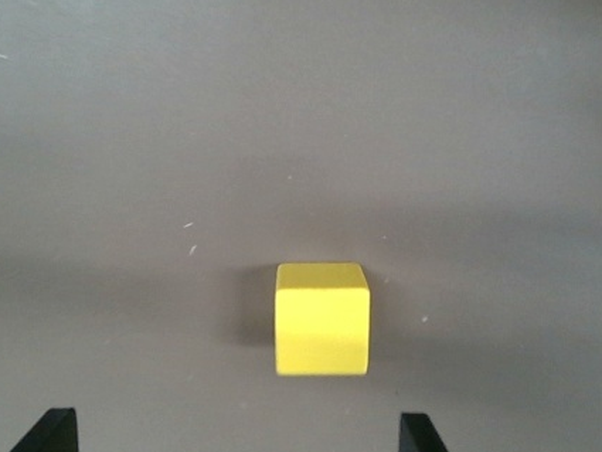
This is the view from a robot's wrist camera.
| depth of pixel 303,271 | 0.317 m |
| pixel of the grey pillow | not visible |
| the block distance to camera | 0.289 m |
